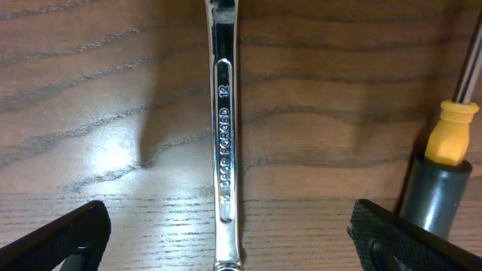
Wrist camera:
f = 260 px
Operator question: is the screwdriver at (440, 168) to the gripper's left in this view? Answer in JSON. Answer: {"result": false}
